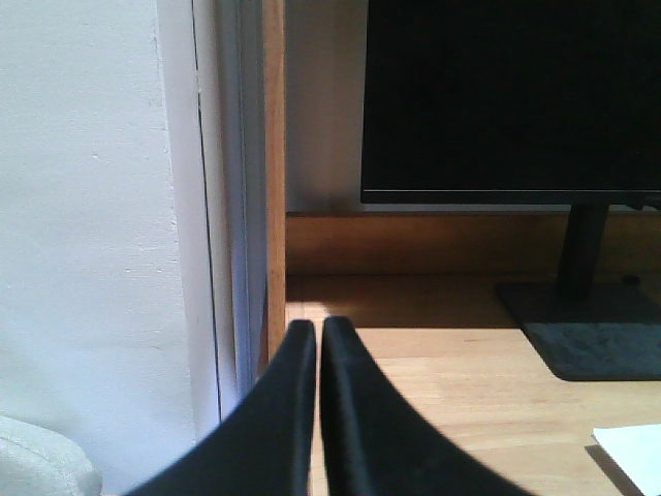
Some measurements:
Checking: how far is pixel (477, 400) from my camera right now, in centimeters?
I'd estimate 42.0 cm.
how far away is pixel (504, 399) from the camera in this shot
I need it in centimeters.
42.0 cm, roughly.
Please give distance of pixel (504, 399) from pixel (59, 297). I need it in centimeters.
Looks like 36.2 cm.
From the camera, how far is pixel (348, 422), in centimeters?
I'd estimate 7.5 cm.
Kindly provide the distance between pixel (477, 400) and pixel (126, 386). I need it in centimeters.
Estimated: 28.8 cm.
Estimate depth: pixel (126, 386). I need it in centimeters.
Maybe 41.3 cm.
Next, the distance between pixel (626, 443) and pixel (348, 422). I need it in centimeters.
That's roughly 38.6 cm.
